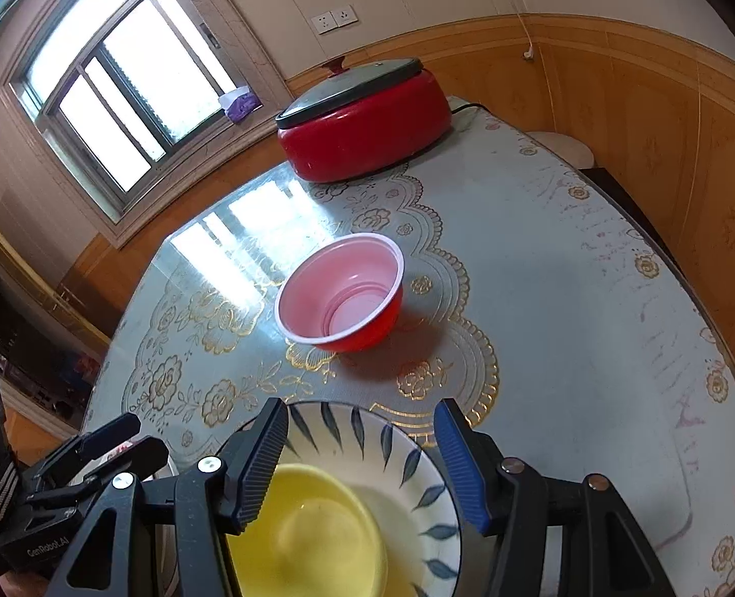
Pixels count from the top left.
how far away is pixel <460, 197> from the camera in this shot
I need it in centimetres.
~35.6 cm

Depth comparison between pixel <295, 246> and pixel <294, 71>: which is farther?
pixel <294, 71>

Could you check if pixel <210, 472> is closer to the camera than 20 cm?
yes

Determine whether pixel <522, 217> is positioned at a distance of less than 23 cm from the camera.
no

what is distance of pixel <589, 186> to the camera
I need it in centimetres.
~28.2 cm

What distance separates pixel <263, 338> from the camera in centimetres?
~33.5 cm

